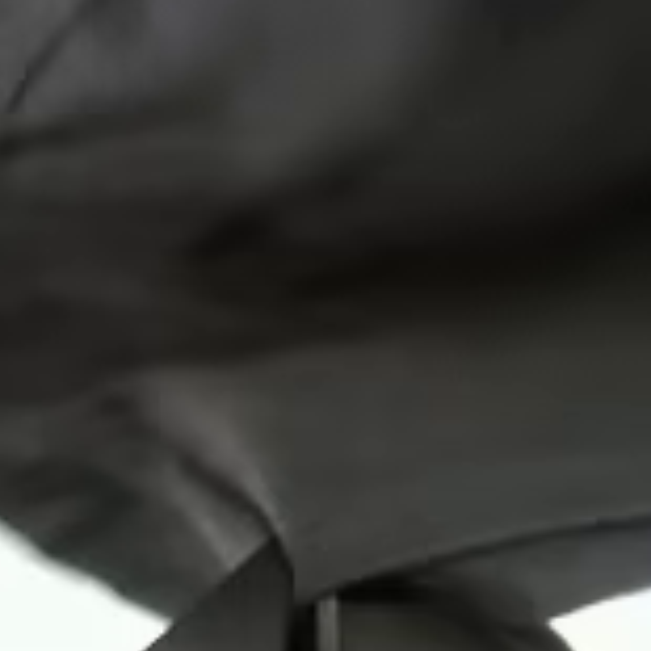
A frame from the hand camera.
### Please tell me the depth of point <69, 627> as seen from the camera. Use a full sentence.
The distance between the camera and point <69, 627> comes out to 51.7 cm.

### Please tell me the depth of point <262, 606> as seen from the camera. Use a full sentence.
The distance between the camera and point <262, 606> comes out to 15.0 cm.

### Please tell me the depth of point <56, 627> as seen from the camera. Use a full sentence.
The distance between the camera and point <56, 627> comes out to 52.5 cm.

### Please tell me the depth of point <380, 615> as seen from the camera. Use a full sentence.
The distance between the camera and point <380, 615> comes out to 14.8 cm.

### Please tell me the depth of point <228, 590> as seen from the camera. Use a full sentence.
The distance between the camera and point <228, 590> comes out to 15.7 cm.

### Please tell me the depth of point <31, 590> as seen from the camera. Use a full sentence.
The distance between the camera and point <31, 590> comes out to 53.4 cm.

